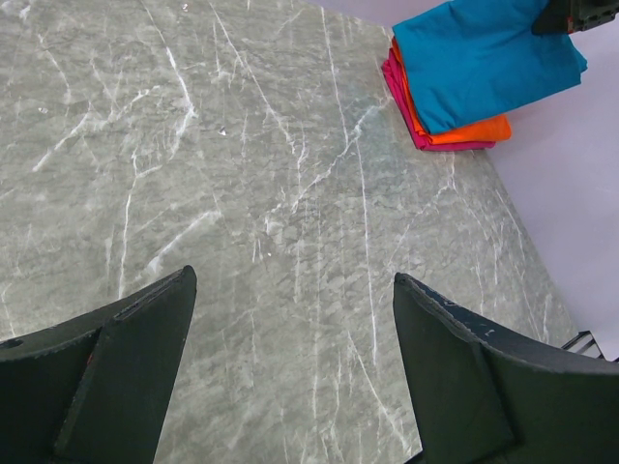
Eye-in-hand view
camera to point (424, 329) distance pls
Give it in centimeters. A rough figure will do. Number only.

11

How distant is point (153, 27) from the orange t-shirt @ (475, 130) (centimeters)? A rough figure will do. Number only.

55

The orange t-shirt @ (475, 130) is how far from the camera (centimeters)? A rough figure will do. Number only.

69

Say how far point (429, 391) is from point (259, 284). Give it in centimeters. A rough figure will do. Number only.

30

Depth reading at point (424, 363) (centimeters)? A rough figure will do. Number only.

11

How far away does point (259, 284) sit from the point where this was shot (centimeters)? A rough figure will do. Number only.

40

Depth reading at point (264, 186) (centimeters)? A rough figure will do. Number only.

45

